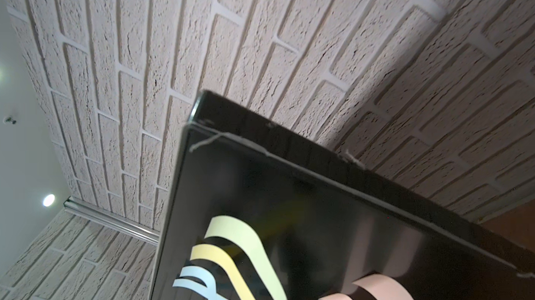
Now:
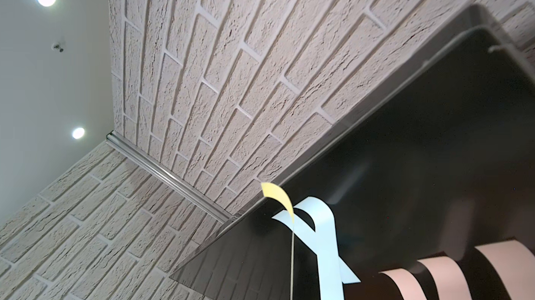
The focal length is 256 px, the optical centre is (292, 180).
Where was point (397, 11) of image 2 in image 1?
[303, 34]
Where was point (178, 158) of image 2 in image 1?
[142, 210]
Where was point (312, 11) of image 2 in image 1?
[226, 49]
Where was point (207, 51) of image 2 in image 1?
[139, 103]
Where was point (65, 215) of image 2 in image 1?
[29, 298]
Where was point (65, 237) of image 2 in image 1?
out of view
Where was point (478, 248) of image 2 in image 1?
[356, 283]
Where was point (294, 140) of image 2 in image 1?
hidden
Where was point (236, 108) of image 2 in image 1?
hidden
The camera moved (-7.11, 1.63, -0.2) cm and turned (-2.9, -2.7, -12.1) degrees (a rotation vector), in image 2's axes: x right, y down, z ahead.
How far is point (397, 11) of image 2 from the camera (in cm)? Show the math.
In image 1: (303, 34)
Lens distortion: small, but non-square pixels can throw off triangulation
Depth by eye ≈ 35.2 cm
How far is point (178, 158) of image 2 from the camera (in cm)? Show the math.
In image 1: (142, 210)
Lens distortion: small
Corrected for the turn = (142, 210) rotated by (2.9, 2.7, 12.1) degrees = (156, 167)
Disparity in x = 156 - 178 = -22 px
Pixels from centre = 156 - 292 = -136 px
Depth = (focal length × move right - pixels from centre × move ahead) / disparity = (256 × (-7.11) - (-136) × (-0.2)) / (-22) = (-1820.16 - 27.2) / (-22) = -1847.36 / (-22) = 84.0 cm
